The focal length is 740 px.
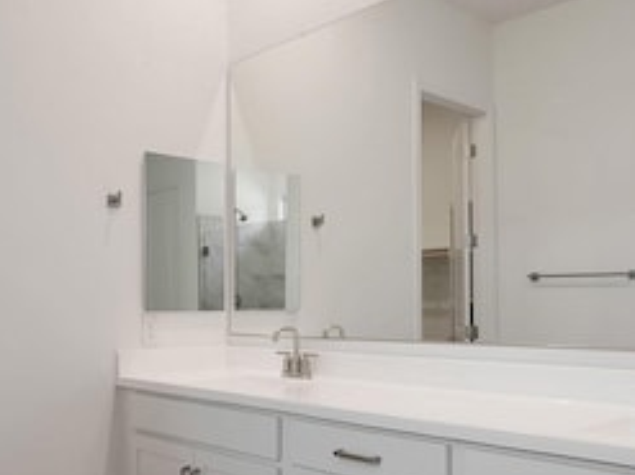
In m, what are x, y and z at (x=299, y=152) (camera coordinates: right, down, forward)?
(-0.07, -0.31, 2.86)

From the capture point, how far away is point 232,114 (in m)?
3.10

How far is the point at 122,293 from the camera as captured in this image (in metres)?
2.70

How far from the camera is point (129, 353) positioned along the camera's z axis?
2688 mm

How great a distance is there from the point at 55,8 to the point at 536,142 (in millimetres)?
1661

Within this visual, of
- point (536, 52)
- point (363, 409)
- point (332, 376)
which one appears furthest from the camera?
point (332, 376)

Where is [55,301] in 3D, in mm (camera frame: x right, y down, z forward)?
(-899, 228, 2511)

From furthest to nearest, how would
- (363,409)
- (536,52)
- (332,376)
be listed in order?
(332,376)
(536,52)
(363,409)

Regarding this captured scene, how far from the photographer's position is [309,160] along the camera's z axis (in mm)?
2819

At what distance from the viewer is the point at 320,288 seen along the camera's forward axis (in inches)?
107

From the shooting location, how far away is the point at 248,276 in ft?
9.83

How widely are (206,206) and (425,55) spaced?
3.51 feet

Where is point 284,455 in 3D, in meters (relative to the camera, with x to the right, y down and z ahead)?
(-0.09, 0.60, 1.97)

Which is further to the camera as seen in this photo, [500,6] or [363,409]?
[500,6]

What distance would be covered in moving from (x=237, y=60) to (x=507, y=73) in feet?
4.12

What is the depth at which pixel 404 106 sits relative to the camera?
2.48 meters

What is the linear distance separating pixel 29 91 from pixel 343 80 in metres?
1.06

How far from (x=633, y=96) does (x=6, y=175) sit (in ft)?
6.18

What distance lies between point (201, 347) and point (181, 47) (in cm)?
118

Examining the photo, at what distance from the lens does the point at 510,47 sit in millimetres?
2227

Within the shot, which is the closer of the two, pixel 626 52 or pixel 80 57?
pixel 626 52

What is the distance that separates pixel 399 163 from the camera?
8.14 feet

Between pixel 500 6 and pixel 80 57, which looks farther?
pixel 80 57
